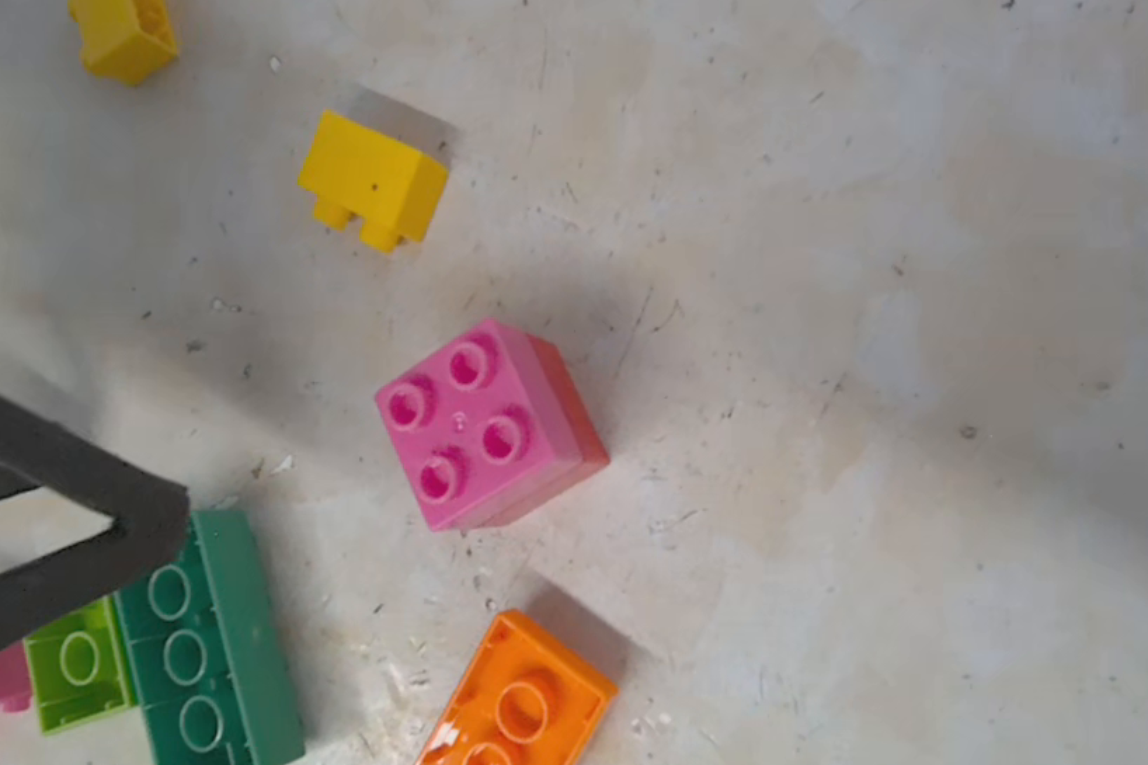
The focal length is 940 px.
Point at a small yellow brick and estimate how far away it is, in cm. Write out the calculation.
Position in the image: (375, 176)
Edge pixels: (305, 160), (434, 214)
Apparent size = √((434 - 305)² + (214 - 160)²) = 140 px
Real size ≈ 3.5 cm
Distance = focal length · real size / apparent size = 940 · 3.5 / 140 = 23.5 cm
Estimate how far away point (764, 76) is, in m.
0.214
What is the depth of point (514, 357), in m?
0.193
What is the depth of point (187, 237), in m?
0.269
